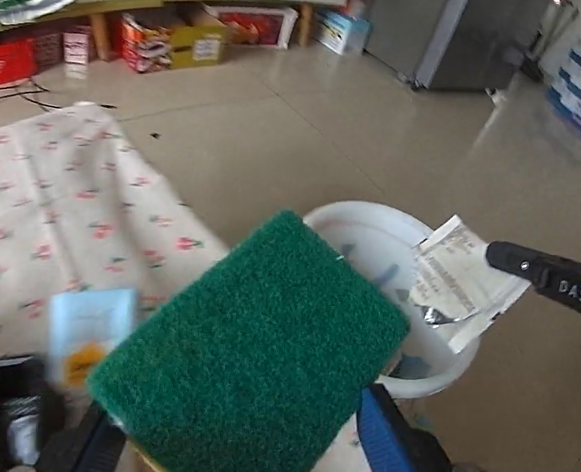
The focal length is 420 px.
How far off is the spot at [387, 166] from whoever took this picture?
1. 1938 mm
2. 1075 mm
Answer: 2.
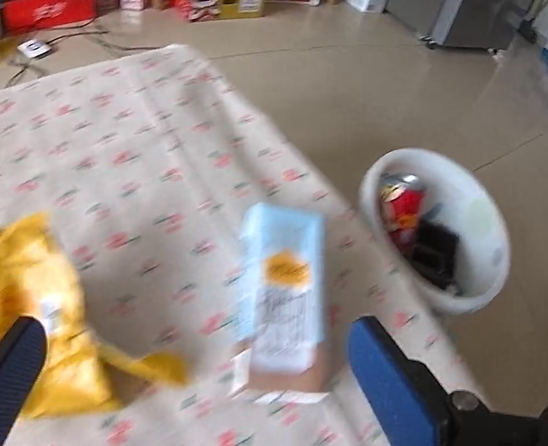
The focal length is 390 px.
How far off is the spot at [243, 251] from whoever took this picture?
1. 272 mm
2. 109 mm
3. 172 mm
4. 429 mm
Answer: 1.
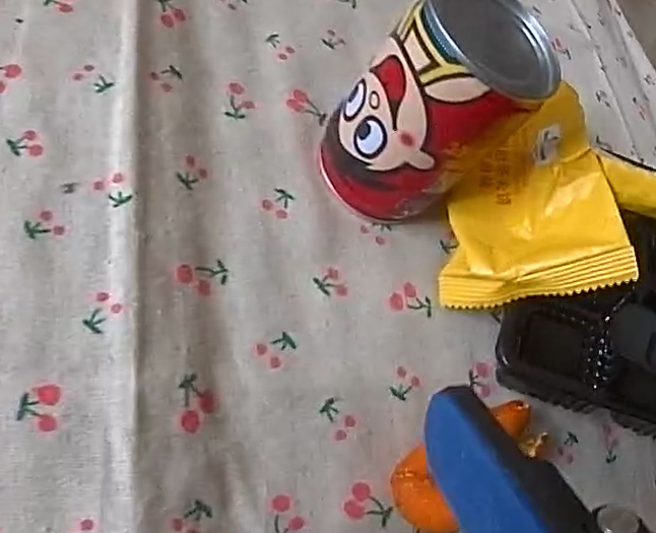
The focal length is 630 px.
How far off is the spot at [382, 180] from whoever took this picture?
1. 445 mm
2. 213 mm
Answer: 2.
